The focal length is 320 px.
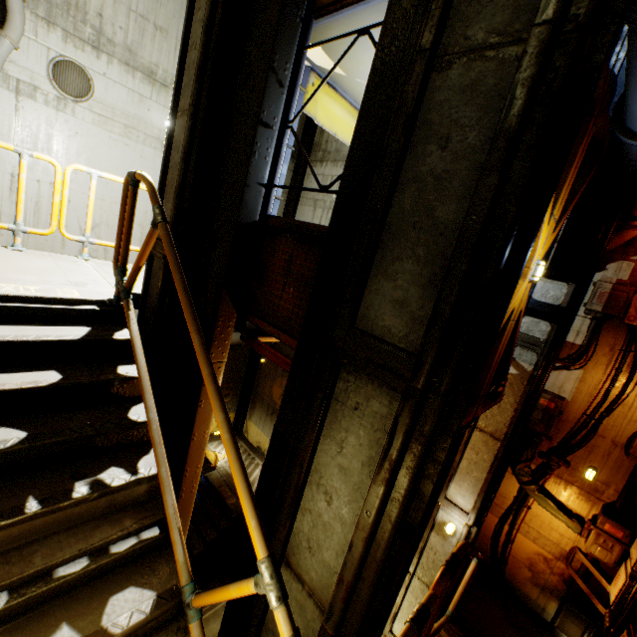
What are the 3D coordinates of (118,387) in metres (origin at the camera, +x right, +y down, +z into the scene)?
(-1.83, 0.63, 2.92)

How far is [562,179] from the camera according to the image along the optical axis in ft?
9.30

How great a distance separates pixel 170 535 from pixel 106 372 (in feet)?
5.00

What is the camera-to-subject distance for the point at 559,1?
116 cm

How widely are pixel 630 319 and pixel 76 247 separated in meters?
11.8

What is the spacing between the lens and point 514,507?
684 centimetres

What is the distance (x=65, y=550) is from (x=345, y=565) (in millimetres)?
1848

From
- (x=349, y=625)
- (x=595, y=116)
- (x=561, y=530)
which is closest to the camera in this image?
(x=349, y=625)

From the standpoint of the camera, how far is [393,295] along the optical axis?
164 centimetres

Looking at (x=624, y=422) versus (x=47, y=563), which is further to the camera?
(x=624, y=422)

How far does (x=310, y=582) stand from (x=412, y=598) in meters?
5.34

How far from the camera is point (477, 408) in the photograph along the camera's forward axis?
11.1ft

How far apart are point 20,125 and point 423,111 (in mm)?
9061

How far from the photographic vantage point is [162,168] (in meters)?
3.56

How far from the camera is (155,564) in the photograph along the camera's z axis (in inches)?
93.4

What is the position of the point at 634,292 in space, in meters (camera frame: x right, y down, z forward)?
(5.60, -0.47, 5.65)

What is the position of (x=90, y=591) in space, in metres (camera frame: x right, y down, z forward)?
(-1.51, 1.81, 2.11)

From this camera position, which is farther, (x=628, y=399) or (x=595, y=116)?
(x=628, y=399)

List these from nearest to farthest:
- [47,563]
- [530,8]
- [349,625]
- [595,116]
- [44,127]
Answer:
[530,8] → [349,625] → [47,563] → [595,116] → [44,127]

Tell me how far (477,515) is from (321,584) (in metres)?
4.30

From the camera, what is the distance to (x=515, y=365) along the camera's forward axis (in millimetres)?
4754

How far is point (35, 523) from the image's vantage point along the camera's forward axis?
6.75 feet

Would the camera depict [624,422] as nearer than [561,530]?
Yes
